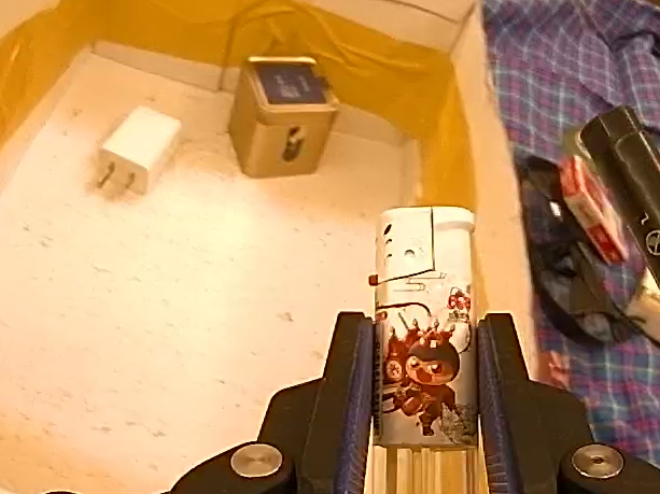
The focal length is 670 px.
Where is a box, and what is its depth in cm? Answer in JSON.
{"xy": [286, 111], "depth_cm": 34.2}
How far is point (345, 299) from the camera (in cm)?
33.1
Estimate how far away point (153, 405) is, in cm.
25.2
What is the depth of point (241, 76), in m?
0.356
